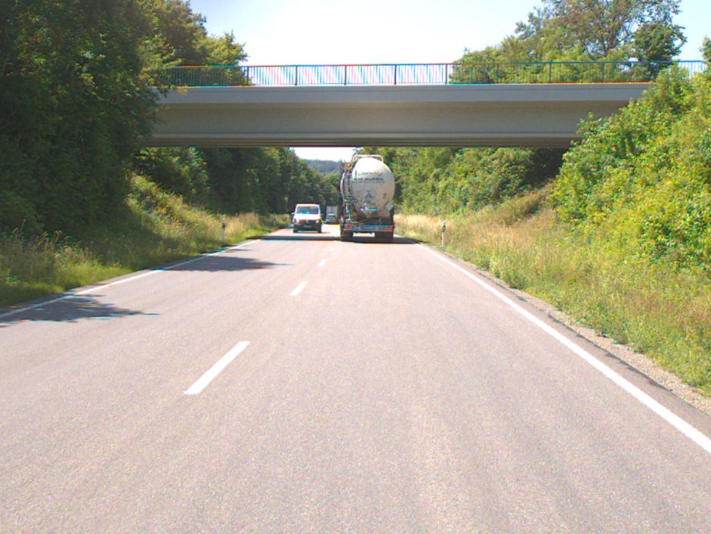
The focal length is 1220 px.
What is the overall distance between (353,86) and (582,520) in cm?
5475

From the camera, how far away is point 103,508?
6377 millimetres

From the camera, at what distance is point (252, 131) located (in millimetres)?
62631

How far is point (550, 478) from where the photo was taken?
706cm

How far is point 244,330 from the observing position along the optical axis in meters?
15.6

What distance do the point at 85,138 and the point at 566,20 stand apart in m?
41.5

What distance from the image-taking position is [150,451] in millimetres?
7827

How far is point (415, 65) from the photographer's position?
59137mm

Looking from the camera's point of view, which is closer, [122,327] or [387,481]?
[387,481]

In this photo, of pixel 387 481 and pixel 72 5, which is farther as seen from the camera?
pixel 72 5

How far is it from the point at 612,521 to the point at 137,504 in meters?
2.41

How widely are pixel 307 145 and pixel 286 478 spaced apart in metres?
62.2

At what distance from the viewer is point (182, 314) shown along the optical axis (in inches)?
707

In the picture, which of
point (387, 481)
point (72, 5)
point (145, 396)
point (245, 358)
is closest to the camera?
point (387, 481)

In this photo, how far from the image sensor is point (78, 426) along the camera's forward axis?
8.72m

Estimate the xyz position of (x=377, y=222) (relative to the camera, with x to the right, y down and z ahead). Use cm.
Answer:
(100, -194, 5597)

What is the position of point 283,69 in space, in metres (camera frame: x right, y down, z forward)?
(-3.60, -9.38, 60.91)

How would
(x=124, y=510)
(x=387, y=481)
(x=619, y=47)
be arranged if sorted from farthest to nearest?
(x=619, y=47) → (x=387, y=481) → (x=124, y=510)

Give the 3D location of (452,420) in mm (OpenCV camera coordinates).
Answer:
(712, 1059, 8923)

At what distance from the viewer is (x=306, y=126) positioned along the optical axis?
6201 cm

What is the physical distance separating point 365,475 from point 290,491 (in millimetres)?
571

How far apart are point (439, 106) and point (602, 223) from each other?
20930 mm

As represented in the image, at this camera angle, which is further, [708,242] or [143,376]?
[708,242]
